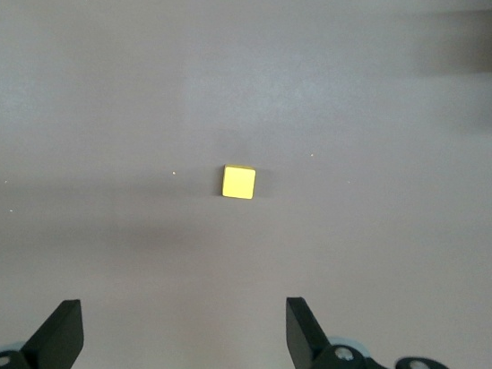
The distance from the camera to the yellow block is 57.2cm.
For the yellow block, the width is 5.0cm.
